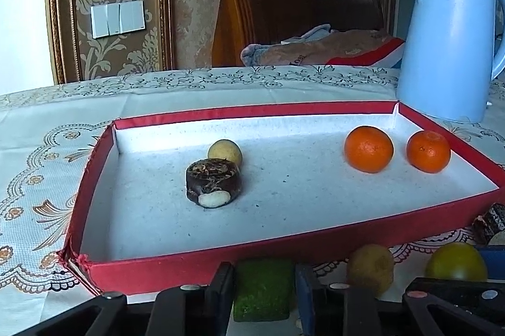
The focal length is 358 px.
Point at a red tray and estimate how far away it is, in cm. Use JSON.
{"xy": [184, 269], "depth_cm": 17.2}
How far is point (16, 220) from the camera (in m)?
0.228
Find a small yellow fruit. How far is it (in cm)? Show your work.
Position in the image: (224, 153)
Opposite edges: (210, 146), (242, 157)
Size in the image = √((242 - 210)² + (157 - 146)²) = 34 px
True size ≈ 2.7 cm
Depth = focal length × true size / size in the image = 358 × 2.7 / 34 = 28.4 cm
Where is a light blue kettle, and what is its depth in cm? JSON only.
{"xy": [456, 43], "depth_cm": 41.3}
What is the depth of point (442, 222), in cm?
22.2
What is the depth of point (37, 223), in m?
0.229
